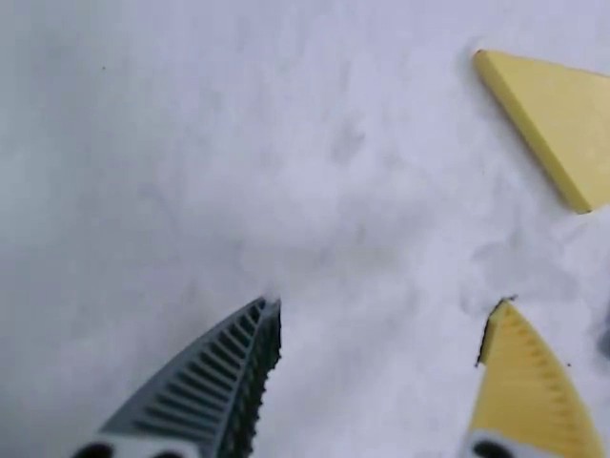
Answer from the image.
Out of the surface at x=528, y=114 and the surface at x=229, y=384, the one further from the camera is the surface at x=528, y=114.
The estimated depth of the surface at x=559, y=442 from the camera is 3.1 inches.
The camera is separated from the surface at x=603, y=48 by 5.7 inches.
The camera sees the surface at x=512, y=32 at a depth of 5.7 inches.
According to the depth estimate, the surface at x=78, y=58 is 5.7 inches from the camera.
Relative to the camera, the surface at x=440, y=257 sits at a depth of 5.7 inches.
